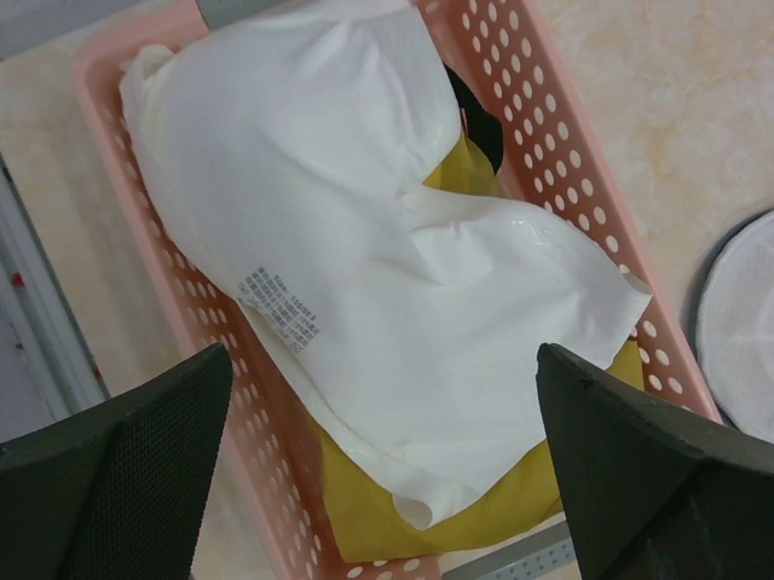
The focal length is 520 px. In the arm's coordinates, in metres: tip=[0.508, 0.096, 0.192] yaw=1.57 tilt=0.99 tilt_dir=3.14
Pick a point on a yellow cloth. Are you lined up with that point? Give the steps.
Yellow cloth: pixel (374, 537)
Going straight down, the gripper lands at: (384, 355)
Gap right in the picture: about -0.005 m
Gap up in the picture: about -0.089 m
Picture right, in the arm's axes = (cos(yaw), sin(yaw)) = (cos(1.57), sin(1.57)) = (0.001, 1.000)
Picture up, in the arm's axes = (-sin(yaw), cos(yaw)) = (-1.000, 0.001)
Move = gap right * picture right + gap up * picture up = -0.005 * (0.001, 1.000) + (-0.089) * (-1.000, 0.001) = (0.089, -0.005) m
Goal = tip + move = (0.508, 0.096) + (0.089, -0.005) = (0.597, 0.091) m
Distance to move = sqrt(0.089^2 + (-0.005)^2) = 0.089 m
Lined up (within 0.02 m)? 0.089 >= 0.02, so no
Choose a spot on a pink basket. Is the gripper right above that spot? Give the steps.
Pink basket: pixel (491, 35)
Going straight down, the gripper lands at: (384, 355)
Gap right in the picture: about 0.057 m
Gap up in the picture: about 0.169 m
Picture right, in the arm's axes = (cos(yaw), sin(yaw)) = (cos(1.57), sin(1.57)) = (0.001, 1.000)
Picture up, in the arm's axes = (-sin(yaw), cos(yaw)) = (-1.000, 0.001)
Move = gap right * picture right + gap up * picture up = 0.057 * (0.001, 1.000) + 0.169 * (-1.000, 0.001) = (-0.169, 0.057) m
Goal = tip + move = (0.508, 0.096) + (-0.169, 0.057) = (0.339, 0.153) m
Distance to move = sqrt((-0.169)^2 + 0.057^2) = 0.178 m
Lined up (within 0.02 m)? 0.178 >= 0.02, so no
